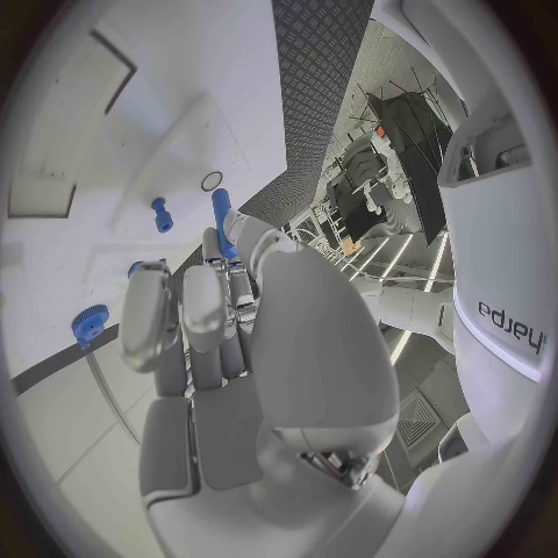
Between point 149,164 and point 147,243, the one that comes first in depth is point 149,164.
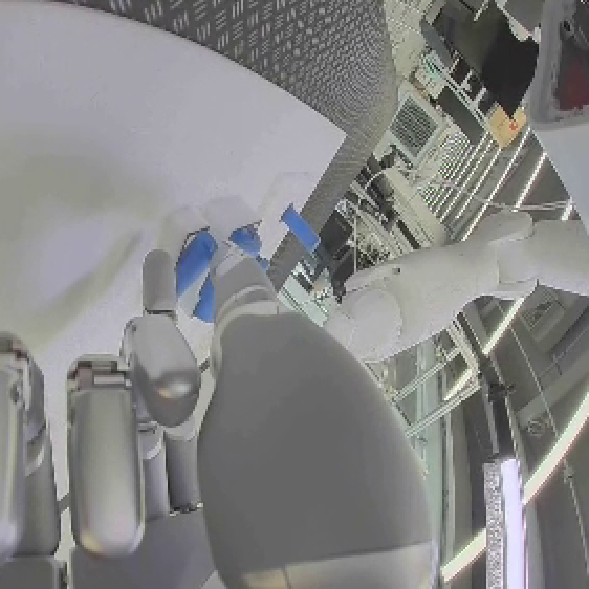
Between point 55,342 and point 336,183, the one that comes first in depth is point 55,342.
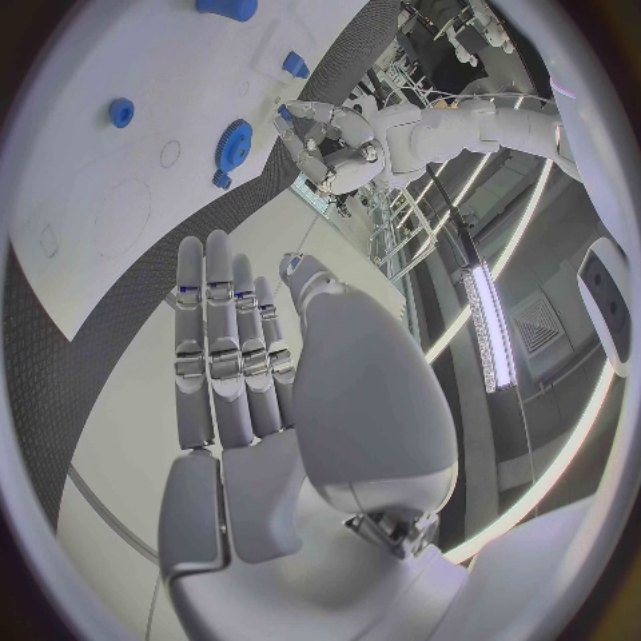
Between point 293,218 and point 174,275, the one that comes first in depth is point 174,275.
